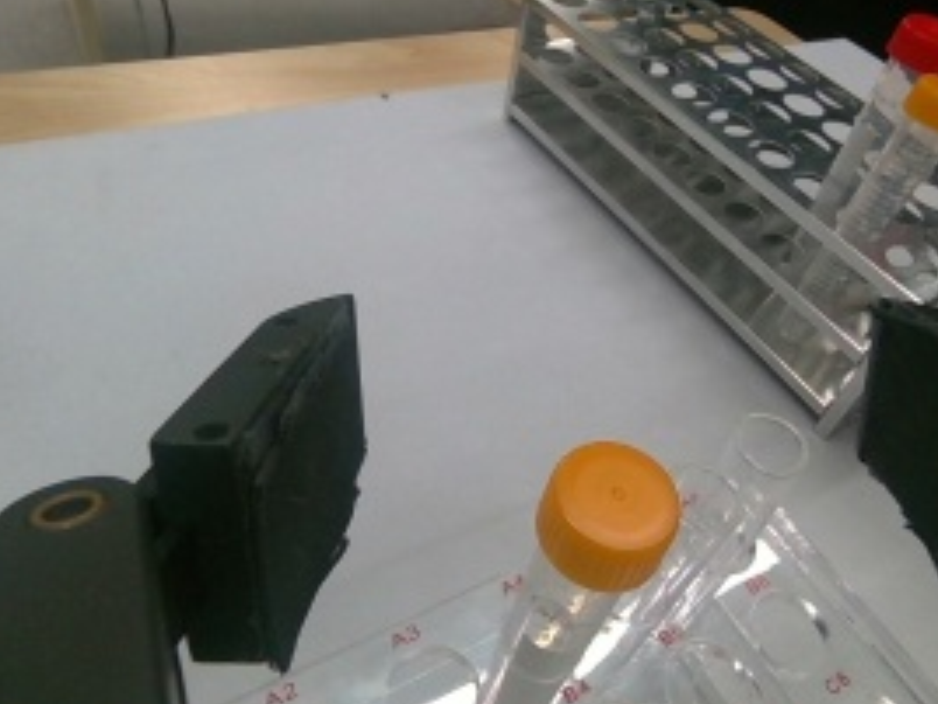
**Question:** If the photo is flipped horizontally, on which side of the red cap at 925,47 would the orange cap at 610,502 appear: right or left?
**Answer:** right

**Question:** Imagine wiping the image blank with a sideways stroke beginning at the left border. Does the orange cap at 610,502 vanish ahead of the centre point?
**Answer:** no

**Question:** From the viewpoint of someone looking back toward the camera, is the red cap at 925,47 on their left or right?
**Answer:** left

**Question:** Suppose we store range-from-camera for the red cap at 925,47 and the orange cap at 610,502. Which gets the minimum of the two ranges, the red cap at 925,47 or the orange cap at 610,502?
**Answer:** the orange cap

